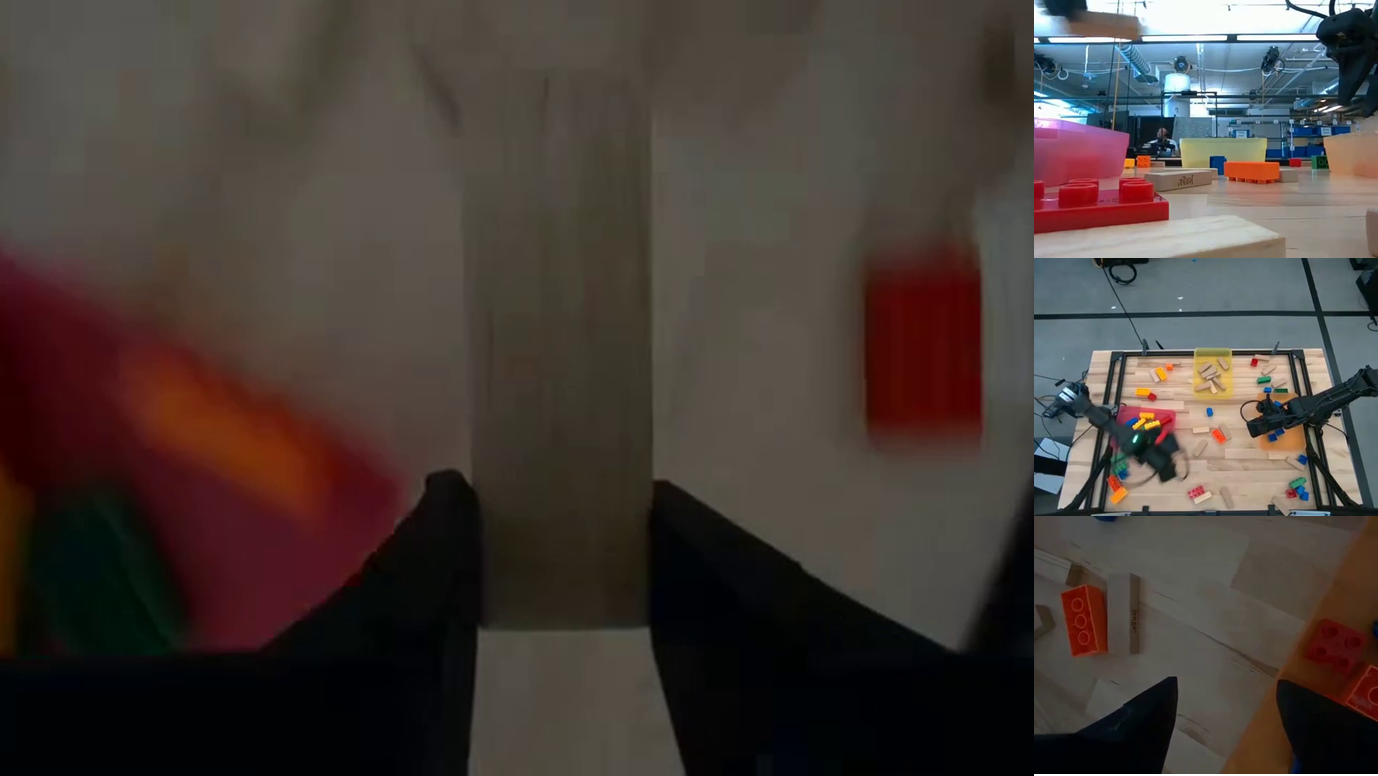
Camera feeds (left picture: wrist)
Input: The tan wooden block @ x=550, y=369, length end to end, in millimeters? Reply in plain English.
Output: The real-world length of the tan wooden block @ x=550, y=369 comes to approximately 78 millimeters.
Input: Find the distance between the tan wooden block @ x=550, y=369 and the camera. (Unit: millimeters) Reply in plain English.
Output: Along the camera's viewing axis, the tan wooden block @ x=550, y=369 is 98 millimeters out.
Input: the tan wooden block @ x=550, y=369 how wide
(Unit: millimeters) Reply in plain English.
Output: The tan wooden block @ x=550, y=369 is approximately 25 millimeters in width.
